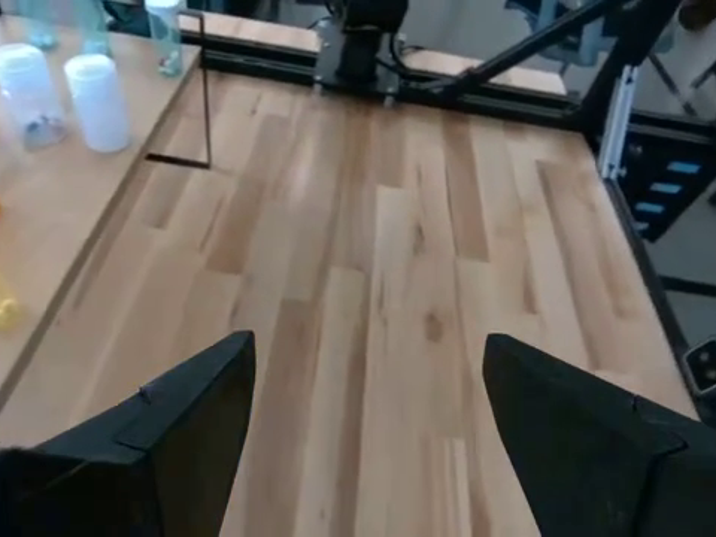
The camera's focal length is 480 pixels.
<question>Depth comparison between the spot at pixel <464, 369> and the spot at pixel <445, 57>: which is farther?</question>
<answer>spot at pixel <445, 57></answer>
<question>Compute the depth of the spot at pixel <549, 351> in camera coordinates. Report lengths in cm.</question>
<answer>48.2</answer>
<question>i need the depth for the spot at pixel <199, 321>
Report lengths in cm.</question>
<answer>43.6</answer>
<question>Camera-to-spot at pixel <3, 376> range (cm)?</question>
<answer>23.0</answer>
<question>the depth at the spot at pixel <642, 291> (cm)?</question>
<answer>55.7</answer>
<question>How far from the camera would you say the spot at pixel <100, 225> is (cm)?</question>
<answer>30.8</answer>
